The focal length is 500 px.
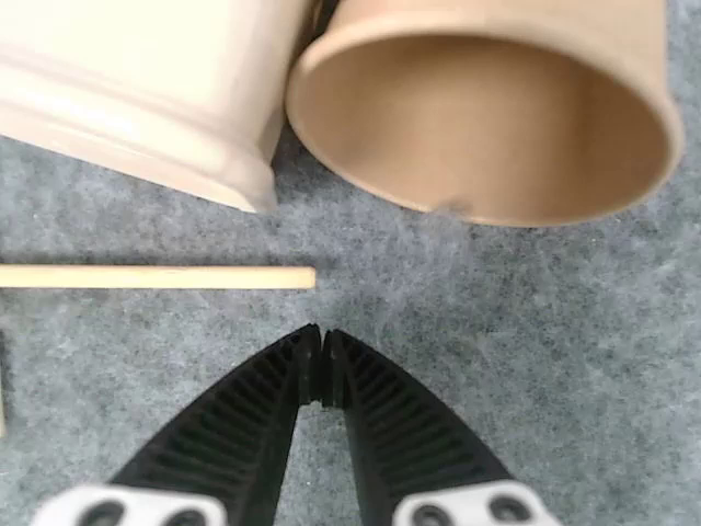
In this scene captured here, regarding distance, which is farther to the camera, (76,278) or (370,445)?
(76,278)

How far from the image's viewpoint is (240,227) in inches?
5.73

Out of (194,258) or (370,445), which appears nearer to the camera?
(370,445)

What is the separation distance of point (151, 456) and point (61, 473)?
0.084 meters

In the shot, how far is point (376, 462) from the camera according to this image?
0.282 feet

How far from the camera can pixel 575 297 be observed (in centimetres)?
14.4

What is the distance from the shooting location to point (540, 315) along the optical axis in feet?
0.471

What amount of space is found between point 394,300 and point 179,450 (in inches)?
2.95

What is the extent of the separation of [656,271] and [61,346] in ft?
0.568

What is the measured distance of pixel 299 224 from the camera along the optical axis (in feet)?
0.478

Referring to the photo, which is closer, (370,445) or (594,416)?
(370,445)

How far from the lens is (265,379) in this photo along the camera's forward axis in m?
0.108

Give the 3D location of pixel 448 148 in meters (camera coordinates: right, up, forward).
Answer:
(0.029, 0.031, 0.142)

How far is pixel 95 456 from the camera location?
14.6 cm

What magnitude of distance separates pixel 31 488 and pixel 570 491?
0.157 meters

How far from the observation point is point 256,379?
10.7 centimetres

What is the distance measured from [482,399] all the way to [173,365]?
90 mm

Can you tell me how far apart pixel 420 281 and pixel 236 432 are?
0.071m

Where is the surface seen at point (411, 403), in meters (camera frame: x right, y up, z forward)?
(0.013, -0.030, 0.101)

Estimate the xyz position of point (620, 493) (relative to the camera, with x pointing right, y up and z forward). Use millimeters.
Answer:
(78, -67, 141)

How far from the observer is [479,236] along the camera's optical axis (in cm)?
14.5
